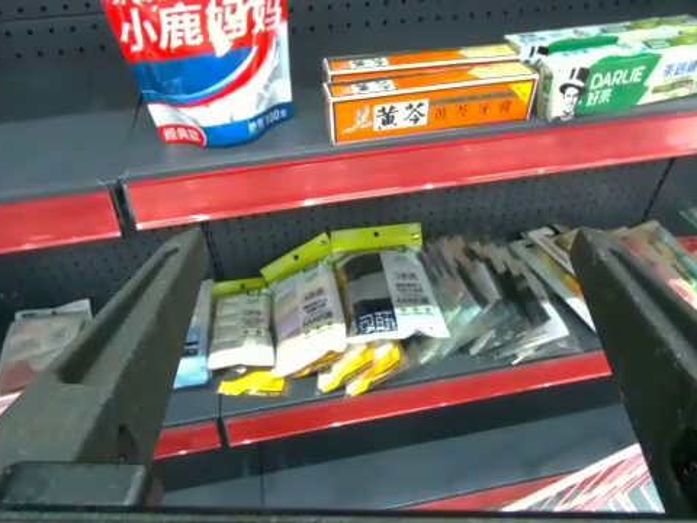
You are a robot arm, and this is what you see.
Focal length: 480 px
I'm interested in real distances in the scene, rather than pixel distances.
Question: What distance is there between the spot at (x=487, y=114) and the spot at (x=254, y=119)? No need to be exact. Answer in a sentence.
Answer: The 3D distance between the spot at (x=487, y=114) and the spot at (x=254, y=119) comes to 21 cm.

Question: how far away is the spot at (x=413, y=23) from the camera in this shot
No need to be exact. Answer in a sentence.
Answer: In this image, the depth of the spot at (x=413, y=23) is roughly 66 cm.

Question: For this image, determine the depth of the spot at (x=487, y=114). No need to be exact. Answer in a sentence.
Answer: The camera is separated from the spot at (x=487, y=114) by 44 cm.

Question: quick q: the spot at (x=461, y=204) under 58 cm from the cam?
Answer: No.

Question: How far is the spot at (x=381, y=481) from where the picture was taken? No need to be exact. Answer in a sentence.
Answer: The camera sees the spot at (x=381, y=481) at a depth of 102 cm.

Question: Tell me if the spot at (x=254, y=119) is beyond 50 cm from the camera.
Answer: No.

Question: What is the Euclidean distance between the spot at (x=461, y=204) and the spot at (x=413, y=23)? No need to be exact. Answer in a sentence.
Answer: The distance of the spot at (x=461, y=204) from the spot at (x=413, y=23) is about 34 cm.

